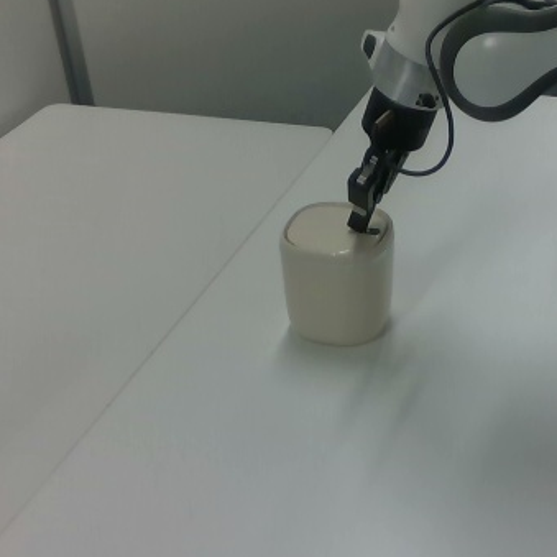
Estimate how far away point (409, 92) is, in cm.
103.5
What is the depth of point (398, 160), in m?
1.134
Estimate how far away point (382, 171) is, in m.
1.111
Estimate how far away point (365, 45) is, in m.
1.103
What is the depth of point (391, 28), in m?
1.029
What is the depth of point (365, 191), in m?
1.095
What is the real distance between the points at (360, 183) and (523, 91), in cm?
23.8
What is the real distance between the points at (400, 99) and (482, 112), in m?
0.134
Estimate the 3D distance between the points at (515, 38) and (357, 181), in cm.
26.1
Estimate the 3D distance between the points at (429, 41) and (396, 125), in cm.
9.8
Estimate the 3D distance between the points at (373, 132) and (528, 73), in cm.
22.7
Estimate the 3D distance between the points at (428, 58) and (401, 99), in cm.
5.2
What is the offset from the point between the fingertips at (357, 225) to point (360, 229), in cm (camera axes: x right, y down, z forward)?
0.4, 0.5, -0.9
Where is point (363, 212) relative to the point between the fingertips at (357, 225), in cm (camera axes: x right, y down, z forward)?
0.6, -1.1, -3.0
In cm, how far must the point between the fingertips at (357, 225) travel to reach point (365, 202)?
7.2
